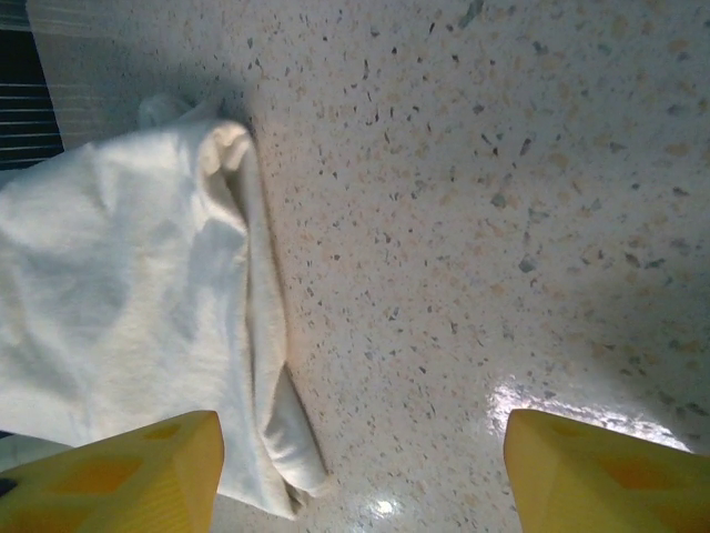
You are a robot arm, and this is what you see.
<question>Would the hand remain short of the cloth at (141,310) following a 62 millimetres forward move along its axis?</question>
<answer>yes</answer>
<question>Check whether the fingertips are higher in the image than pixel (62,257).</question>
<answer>No.</answer>
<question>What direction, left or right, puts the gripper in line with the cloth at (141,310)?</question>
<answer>Going by the photo, left.</answer>
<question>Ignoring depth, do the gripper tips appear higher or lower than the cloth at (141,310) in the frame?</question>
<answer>The gripper tips are lower in the frame.</answer>
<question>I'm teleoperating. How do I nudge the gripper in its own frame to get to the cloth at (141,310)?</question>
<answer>Move 129 millimetres left, 62 millimetres down and 150 millimetres forward.</answer>
